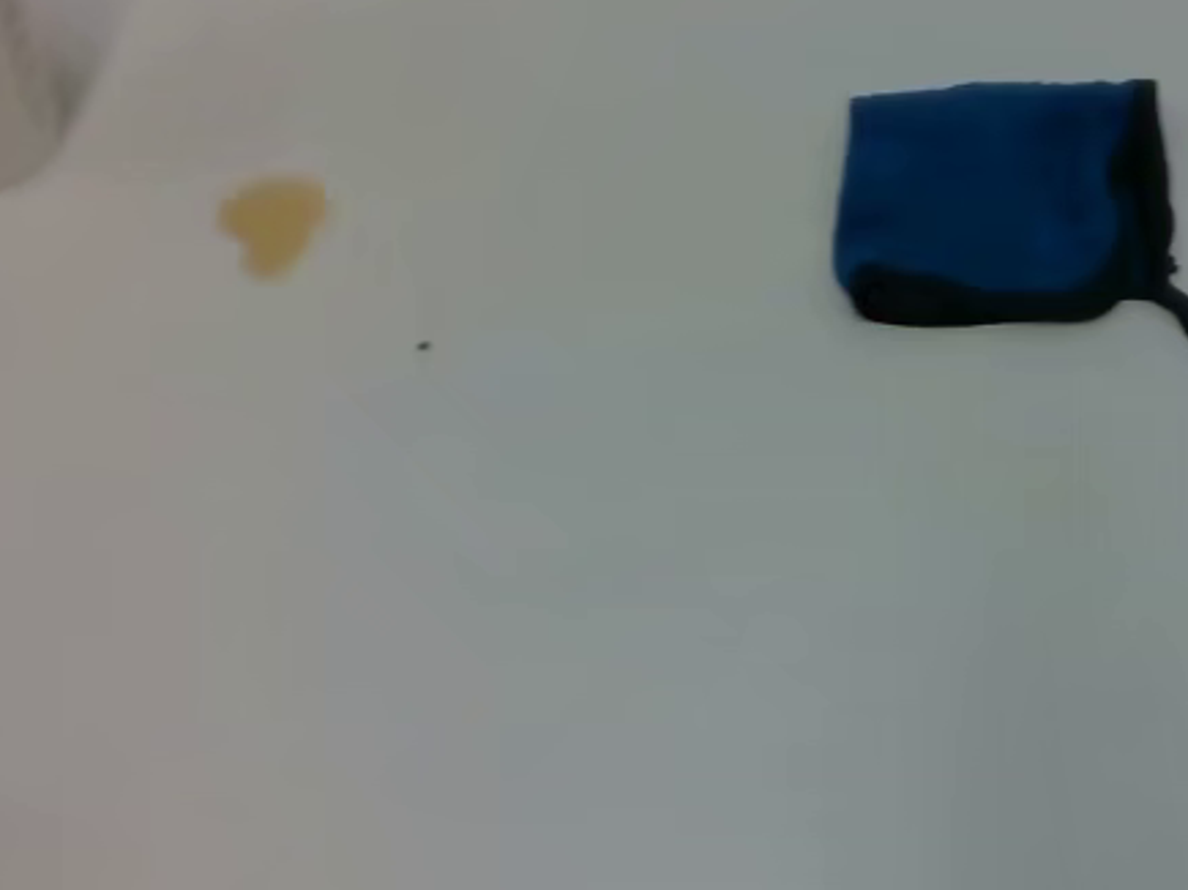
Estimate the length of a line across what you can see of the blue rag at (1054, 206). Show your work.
Physical span: about 12.4 cm
Endpoints: (844, 184), (1173, 219)
Apparent span = sqrt((1173 - 844)^2 + (219 - 184)^2) = 331 px
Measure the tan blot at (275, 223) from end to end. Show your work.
Physical span: about 3.6 cm
Endpoints: (242, 245), (323, 194)
Apparent span = sqrt((323 - 242)^2 + (245 - 194)^2) = 96 px
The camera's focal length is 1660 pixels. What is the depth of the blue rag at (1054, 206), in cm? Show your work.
Depth = focal length * physical span / apparent span = 1660 * 12.4 / 331 = 62.2 cm
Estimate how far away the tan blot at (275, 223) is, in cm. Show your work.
Depth = focal length * physical span / apparent span = 1660 * 3.6 / 96 = 62.2 cm
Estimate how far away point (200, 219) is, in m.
0.625
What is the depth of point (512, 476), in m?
0.564
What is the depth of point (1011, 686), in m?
0.523
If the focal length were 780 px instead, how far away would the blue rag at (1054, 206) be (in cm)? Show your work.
Depth = focal length * physical span / apparent span = 780 * 12.4 / 331 = 29.2 cm
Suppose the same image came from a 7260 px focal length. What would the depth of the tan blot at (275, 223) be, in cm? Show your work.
Depth = focal length * physical span / apparent span = 7260 * 3.6 / 96 = 272.2 cm
